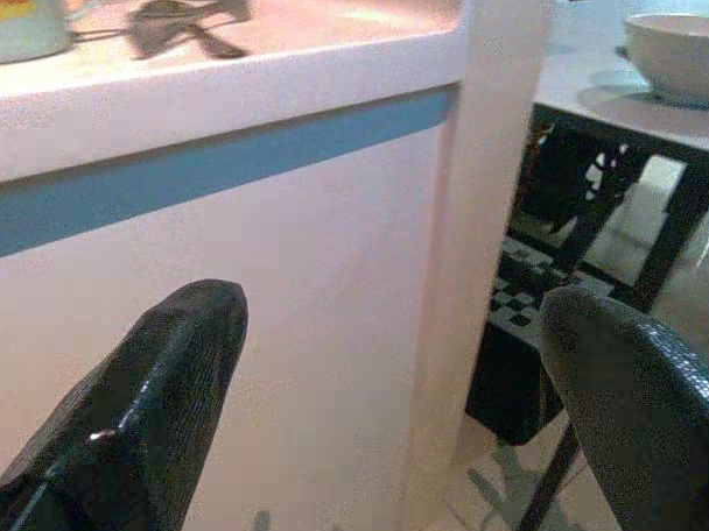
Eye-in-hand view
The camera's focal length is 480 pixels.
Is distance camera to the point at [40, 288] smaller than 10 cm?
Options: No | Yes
No
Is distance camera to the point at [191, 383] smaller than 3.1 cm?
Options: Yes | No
No
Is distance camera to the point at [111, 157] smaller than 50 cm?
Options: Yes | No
Yes
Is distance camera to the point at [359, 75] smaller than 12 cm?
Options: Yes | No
No
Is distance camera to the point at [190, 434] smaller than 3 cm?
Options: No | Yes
No
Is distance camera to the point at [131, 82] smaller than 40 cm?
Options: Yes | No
Yes
